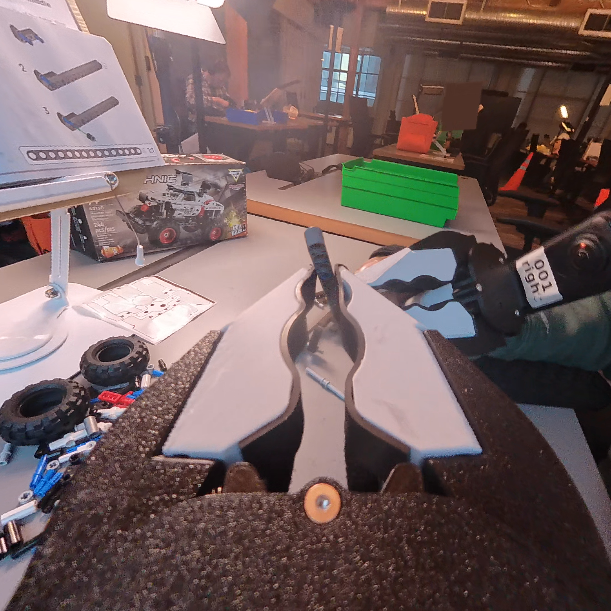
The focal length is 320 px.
Which lies at the greater depth: the spot at pixel x=333, y=298 or the spot at pixel x=546, y=424? Reply in plain English.
=> Ranking the spot at pixel x=333, y=298 and the spot at pixel x=546, y=424 by depth, the farther comes out as the spot at pixel x=546, y=424.
What distance separates the spot at pixel x=227, y=56 from the camera, in inches? A rough figure will do. Reply in plain English.
=> The camera depth at the spot at pixel x=227, y=56 is 137 inches.
Between the spot at pixel x=298, y=532 and the spot at pixel x=234, y=97, which is at greater depth? Reply in plain English.
=> Of the spot at pixel x=298, y=532 and the spot at pixel x=234, y=97, the more remote from the camera is the spot at pixel x=234, y=97.
The spot at pixel x=494, y=400 is less than 2 inches from camera, true? Yes or no?
=> no
Range to the spot at pixel x=359, y=451, in inches? A rough figure will do. Reply in plain English.
=> From the viewpoint of this photo, the spot at pixel x=359, y=451 is 3 inches away.
What's the 3D distance the spot at pixel x=227, y=56 to the spot at pixel x=234, y=97, in inches? A rough figure will do. Reply in plain English.
=> The Euclidean distance from the spot at pixel x=227, y=56 to the spot at pixel x=234, y=97 measures 15 inches.
Measure how far the spot at pixel x=333, y=298 and the spot at pixel x=298, y=532 are from each other. (in inches) A rough figure will do. Reply in plain English.
=> As the crow flies, the spot at pixel x=333, y=298 to the spot at pixel x=298, y=532 is 4 inches.
